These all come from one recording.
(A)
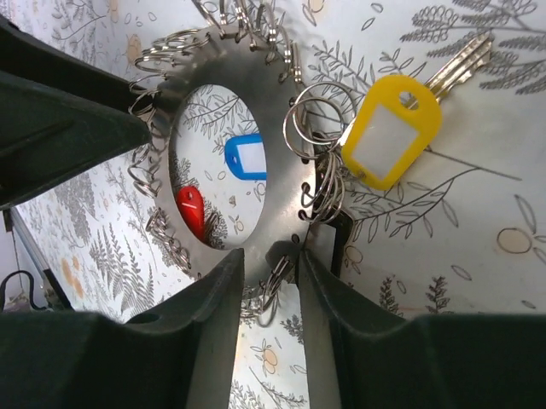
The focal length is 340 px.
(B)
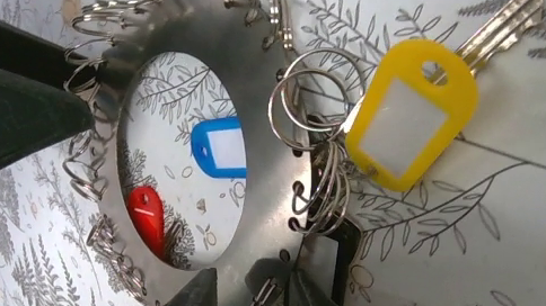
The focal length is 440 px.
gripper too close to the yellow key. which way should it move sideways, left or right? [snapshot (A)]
left
